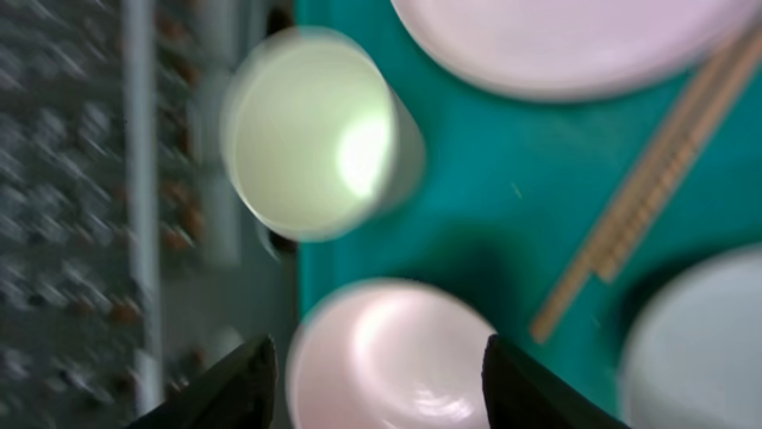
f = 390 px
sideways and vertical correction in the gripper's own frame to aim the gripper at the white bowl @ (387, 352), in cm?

You'd move 0.5 cm right and 9.8 cm down.

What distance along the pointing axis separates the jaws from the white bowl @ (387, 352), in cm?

Around 10.1 cm forward.

